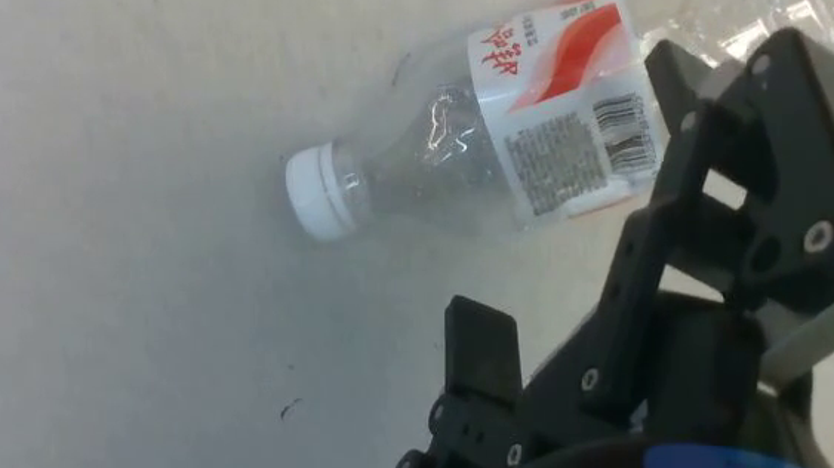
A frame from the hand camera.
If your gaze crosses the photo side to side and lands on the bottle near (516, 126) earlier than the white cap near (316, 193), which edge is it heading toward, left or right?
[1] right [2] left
2
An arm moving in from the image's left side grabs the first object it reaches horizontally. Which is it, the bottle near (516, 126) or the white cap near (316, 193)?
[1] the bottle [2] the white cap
2
